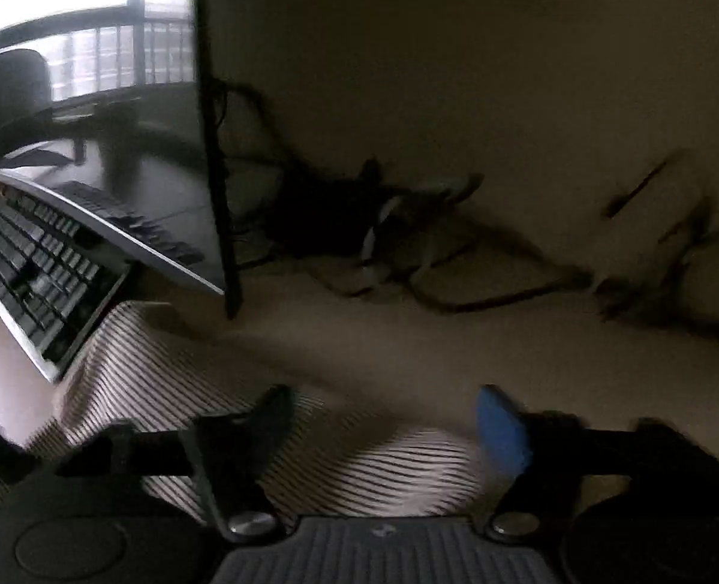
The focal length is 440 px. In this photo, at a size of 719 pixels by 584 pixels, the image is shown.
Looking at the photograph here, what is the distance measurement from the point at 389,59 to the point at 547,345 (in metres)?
0.226

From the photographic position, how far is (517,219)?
0.312 m

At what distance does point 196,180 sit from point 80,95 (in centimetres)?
12.2

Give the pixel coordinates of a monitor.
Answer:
(98, 119)

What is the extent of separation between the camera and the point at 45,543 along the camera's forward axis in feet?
0.148

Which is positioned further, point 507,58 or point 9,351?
point 9,351

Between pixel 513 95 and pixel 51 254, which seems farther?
pixel 51 254

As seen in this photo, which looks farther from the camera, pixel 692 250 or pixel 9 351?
pixel 9 351

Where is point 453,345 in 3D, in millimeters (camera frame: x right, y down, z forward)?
(61, 35, 293)

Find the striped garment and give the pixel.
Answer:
(319, 455)

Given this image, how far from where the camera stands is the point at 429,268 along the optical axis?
337 millimetres

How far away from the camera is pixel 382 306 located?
1.060 feet

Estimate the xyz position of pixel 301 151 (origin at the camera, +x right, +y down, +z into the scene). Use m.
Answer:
(-0.052, -0.125, 0.393)

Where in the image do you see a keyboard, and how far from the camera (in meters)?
[38, 263], 0.348 meters

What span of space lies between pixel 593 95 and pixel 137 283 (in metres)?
0.372

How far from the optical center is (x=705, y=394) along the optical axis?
234 millimetres

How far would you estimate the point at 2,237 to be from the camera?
0.392m

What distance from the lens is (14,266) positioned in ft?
1.166

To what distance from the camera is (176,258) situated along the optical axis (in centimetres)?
23.6

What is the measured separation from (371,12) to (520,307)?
0.235m
